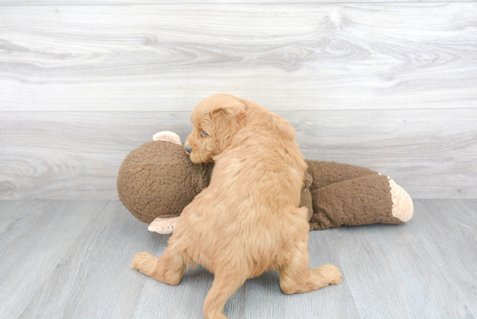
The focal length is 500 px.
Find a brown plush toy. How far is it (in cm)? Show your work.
Pixel: (321, 190)
Edges: (119, 178), (412, 202)
Size in the image = √((412 − 119)² + (202 − 178)²) = 294 px
Real size ≈ 48.0 cm
Distance from the camera = focal length × real size / size in the image = 500 × 48.0 / 294 = 81.6 cm
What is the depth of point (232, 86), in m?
0.893
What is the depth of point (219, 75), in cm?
88.8
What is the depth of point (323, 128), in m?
0.921
